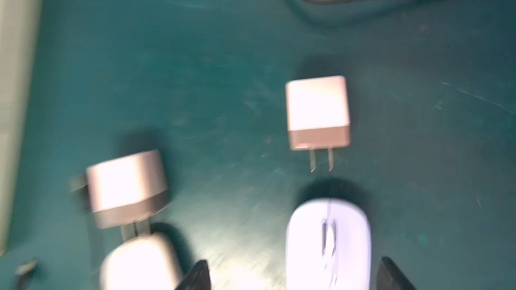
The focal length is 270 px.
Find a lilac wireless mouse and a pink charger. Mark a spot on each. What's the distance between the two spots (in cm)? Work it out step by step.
Lilac wireless mouse: at (327, 278), depth ≈ 18.6 cm
Pink charger: at (318, 113), depth ≈ 18.7 cm
Offset in the image plane ≈ 10.5 cm
Depth offset = 18.7 - 18.6 = 0.1 cm
Straight-line distance = sqrt(offset in the image plane^2 + depth offset^2) = sqrt(10.5^2 + 0.1^2) = 10.5 cm
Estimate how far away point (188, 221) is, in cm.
22.6
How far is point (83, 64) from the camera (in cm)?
23.3
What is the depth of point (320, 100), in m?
0.187
